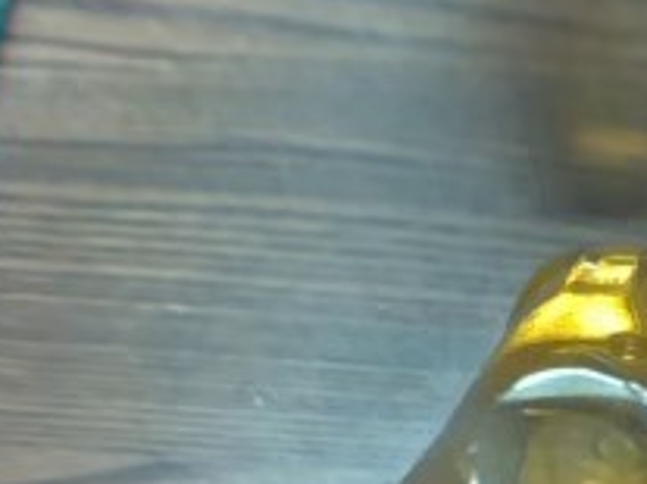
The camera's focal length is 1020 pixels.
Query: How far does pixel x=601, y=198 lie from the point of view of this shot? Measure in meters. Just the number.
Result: 0.240
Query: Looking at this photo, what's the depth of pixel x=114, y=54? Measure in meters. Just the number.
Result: 0.253
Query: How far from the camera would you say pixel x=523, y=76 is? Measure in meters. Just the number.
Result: 0.234
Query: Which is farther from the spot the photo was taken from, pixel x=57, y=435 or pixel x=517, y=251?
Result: pixel x=57, y=435
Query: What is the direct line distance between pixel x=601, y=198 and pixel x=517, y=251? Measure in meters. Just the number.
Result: 0.025
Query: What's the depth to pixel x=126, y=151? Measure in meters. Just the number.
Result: 0.261
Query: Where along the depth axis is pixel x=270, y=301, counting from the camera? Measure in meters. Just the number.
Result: 0.267
